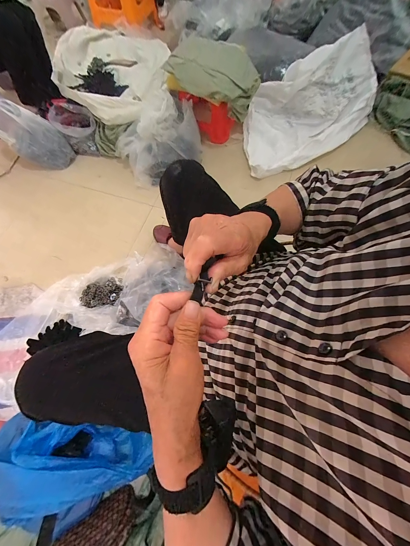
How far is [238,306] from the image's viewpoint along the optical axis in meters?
0.32

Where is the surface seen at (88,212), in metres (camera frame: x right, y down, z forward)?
(-0.583, -0.304, 1.067)

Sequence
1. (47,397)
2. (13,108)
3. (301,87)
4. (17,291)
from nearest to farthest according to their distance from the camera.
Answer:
(47,397) → (17,291) → (13,108) → (301,87)

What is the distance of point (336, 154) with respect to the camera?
1170mm

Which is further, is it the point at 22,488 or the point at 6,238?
the point at 6,238

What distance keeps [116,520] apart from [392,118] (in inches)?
79.90

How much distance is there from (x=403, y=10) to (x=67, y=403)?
2381mm

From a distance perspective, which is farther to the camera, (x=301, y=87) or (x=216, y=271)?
(x=301, y=87)

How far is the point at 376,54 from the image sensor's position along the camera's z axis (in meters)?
1.17

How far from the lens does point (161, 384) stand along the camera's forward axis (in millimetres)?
161

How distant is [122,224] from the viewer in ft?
3.39

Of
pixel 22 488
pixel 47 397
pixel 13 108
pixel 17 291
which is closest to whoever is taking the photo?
pixel 47 397

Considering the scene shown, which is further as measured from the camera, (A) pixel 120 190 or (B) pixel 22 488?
(A) pixel 120 190

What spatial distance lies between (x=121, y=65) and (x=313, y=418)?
1.70m

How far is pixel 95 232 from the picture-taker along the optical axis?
1.02 metres

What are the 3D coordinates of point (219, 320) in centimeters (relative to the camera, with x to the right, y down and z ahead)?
(1.4, 4.7, 20.9)

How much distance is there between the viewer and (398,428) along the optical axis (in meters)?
0.13

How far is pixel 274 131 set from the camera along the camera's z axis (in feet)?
3.94

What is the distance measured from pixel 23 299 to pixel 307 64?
5.583 feet

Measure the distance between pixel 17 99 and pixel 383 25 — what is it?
208.0 cm

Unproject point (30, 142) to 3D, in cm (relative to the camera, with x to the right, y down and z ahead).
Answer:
(-85.8, -64.4, 104.8)

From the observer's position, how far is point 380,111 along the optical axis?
1165 mm

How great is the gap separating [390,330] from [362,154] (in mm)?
1450
